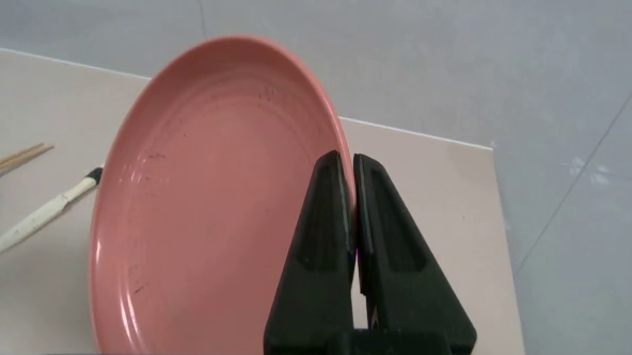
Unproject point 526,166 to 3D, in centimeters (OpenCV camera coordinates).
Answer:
(41.9, -2.2, 68.2)

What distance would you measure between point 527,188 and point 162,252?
73.8 centimetres

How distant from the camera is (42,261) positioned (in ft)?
1.346

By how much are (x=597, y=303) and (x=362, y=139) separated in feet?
2.315

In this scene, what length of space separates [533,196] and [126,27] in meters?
0.968

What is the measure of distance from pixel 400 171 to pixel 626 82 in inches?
15.17

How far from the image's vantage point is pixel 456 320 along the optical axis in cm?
6.8

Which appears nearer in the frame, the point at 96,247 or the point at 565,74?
the point at 96,247

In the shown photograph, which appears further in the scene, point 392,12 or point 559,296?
point 559,296

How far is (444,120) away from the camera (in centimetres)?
68.2

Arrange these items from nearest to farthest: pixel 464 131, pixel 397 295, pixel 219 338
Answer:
pixel 397 295 → pixel 219 338 → pixel 464 131

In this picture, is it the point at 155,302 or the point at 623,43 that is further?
the point at 623,43

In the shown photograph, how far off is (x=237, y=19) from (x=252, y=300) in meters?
0.676

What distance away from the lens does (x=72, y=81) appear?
2.713 feet

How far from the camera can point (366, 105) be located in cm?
71.5

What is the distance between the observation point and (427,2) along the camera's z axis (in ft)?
1.877

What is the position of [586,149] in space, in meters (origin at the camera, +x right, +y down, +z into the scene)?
(0.498, -0.051, 0.627)

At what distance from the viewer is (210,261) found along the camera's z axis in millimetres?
165

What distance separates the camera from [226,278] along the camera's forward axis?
158mm

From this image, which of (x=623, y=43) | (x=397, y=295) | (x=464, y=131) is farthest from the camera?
(x=464, y=131)

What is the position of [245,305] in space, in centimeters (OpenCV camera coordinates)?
(-3.0, 5.4, 14.7)

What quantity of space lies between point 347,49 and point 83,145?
510mm

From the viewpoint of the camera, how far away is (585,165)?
644 mm
